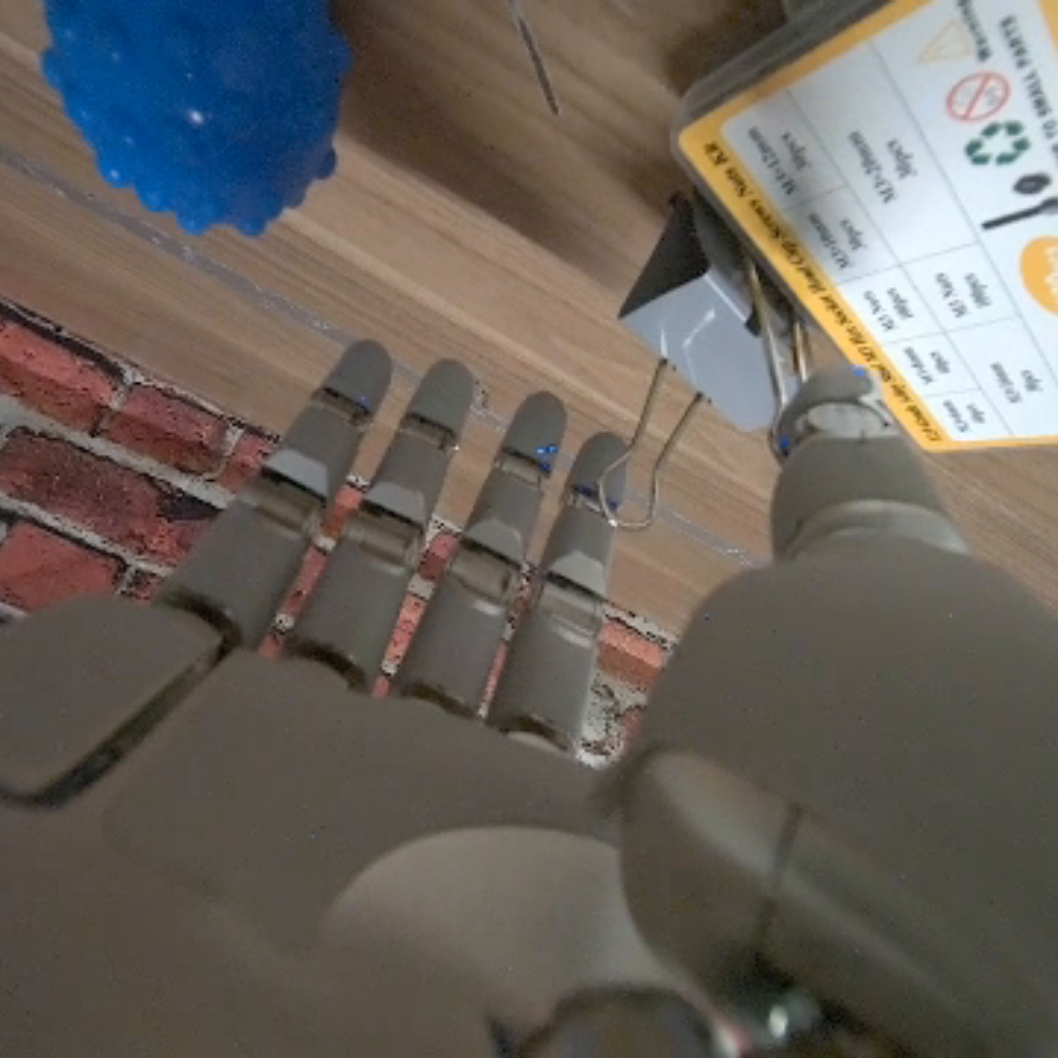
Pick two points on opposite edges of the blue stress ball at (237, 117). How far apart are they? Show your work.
Physical size ~ 5.4 cm
Edge pixels: (69, 117), (339, 117)
Size in pixels = 339 - 69 = 270 px
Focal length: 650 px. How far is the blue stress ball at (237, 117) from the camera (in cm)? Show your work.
Depth = focal length * physical size / size in pixels = 650 * 5.4 / 270 = 13.0 cm
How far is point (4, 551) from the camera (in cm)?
48.5
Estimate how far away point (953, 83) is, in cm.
10.6
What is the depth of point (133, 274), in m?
0.349
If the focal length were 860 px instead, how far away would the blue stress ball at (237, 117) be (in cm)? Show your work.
Depth = focal length * physical size / size in pixels = 860 * 5.4 / 270 = 17.2 cm
